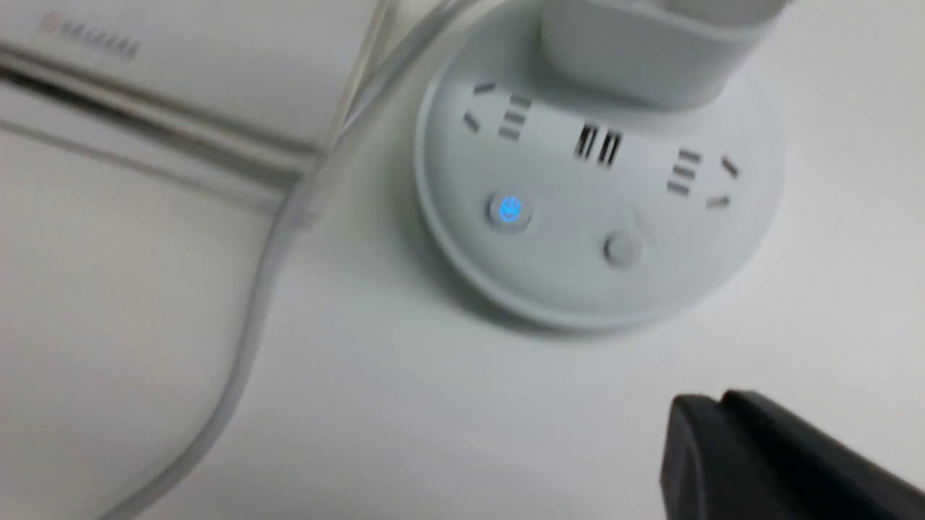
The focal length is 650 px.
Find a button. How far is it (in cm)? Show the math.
Pixel: (509, 206)
Edges: (488, 211), (532, 211)
Span in pixels = 532 - 488 = 44 px
Physical span ≈ 1.6 cm
Depth = focal length · physical span / span in pixels = 650 · 1.6 / 44 = 23.6 cm
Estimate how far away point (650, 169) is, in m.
0.245
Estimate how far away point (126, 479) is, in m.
0.267
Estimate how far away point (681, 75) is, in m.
0.227
